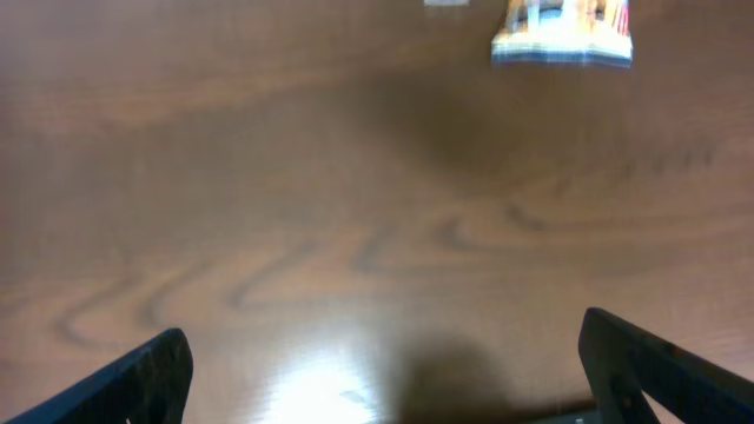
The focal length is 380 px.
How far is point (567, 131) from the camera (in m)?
0.413
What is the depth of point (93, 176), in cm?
43.6
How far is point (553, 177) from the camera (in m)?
0.405
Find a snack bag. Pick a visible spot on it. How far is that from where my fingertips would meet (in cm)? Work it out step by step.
Where the fingertips would meet: at (372, 350), depth ≈ 9.5 cm
Snack bag: at (559, 31), depth ≈ 39.7 cm
Forward = object depth − fingertip depth = 39.7 − 9.5 = 30.2 cm
Right of the fingertips ≈ 19.4 cm
Down from the fingertips ≈ -22.2 cm
Total distance = √(forward² + right² + down²) = √(30.2² + 19.4² + (-22.2)²) = 42.2 cm
